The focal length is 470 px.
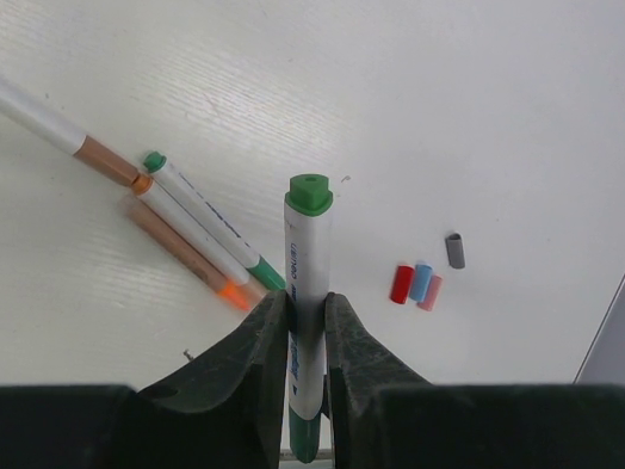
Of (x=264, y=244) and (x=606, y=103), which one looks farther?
(x=606, y=103)

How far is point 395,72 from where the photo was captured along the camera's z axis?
323 mm

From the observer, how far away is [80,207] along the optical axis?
24.8 cm

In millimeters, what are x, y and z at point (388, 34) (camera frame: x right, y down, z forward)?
(50, -132, 312)

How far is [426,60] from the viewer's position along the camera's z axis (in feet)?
1.095

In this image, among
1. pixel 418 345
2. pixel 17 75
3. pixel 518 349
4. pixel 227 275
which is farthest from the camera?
pixel 518 349

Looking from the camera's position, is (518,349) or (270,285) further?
(518,349)

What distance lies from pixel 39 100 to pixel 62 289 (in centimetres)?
9.8

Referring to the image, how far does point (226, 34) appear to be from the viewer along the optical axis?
0.261m

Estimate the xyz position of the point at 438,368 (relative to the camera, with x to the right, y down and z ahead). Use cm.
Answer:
(12.1, 12.9, 44.2)

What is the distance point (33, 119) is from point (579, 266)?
534 millimetres

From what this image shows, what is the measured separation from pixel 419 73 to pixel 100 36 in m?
0.206

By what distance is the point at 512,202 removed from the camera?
0.427 meters

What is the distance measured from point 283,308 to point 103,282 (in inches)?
6.91

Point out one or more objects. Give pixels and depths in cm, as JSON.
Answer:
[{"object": "white pen barrel", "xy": [308, 270], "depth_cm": 12.9}]

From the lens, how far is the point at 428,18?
324mm

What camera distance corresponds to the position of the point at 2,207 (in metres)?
0.231

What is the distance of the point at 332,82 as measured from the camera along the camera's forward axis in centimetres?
30.1
